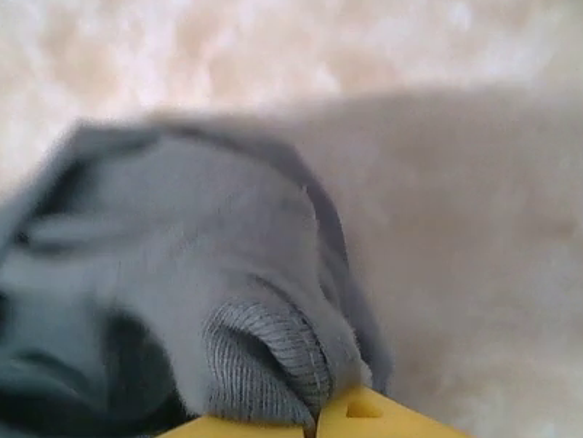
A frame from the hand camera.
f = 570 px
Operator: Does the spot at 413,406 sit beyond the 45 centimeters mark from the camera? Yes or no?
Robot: No
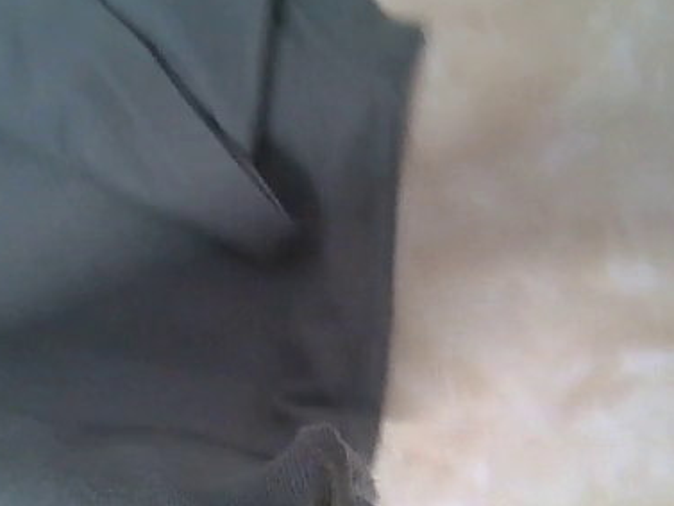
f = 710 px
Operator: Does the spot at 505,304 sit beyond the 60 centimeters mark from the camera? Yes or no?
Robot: No
